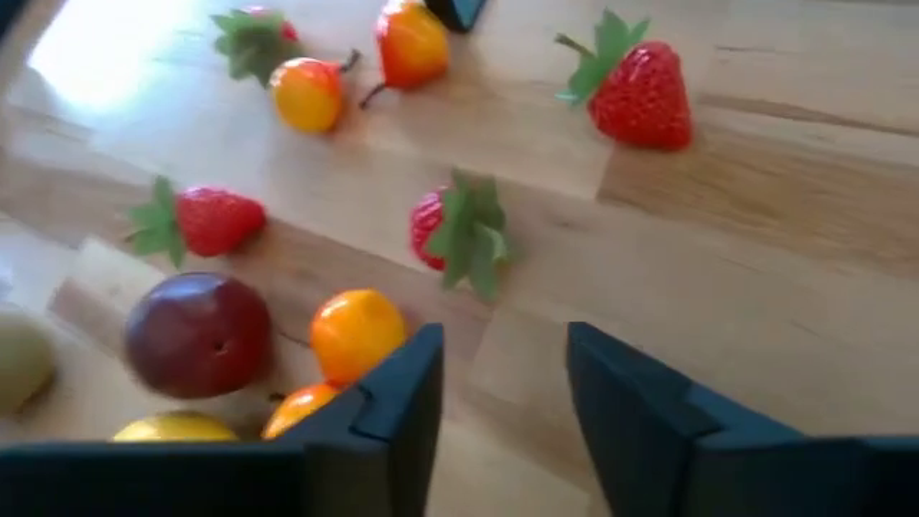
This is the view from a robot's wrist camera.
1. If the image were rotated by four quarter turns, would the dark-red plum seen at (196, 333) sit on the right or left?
left
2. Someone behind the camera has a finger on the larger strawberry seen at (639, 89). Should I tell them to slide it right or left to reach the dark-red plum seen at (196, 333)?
left
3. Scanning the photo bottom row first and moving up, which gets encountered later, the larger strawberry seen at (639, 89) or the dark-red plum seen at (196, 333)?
the larger strawberry
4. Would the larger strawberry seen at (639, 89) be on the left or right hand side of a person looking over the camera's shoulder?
right
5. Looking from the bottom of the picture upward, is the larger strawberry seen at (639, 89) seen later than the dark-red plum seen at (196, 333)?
yes
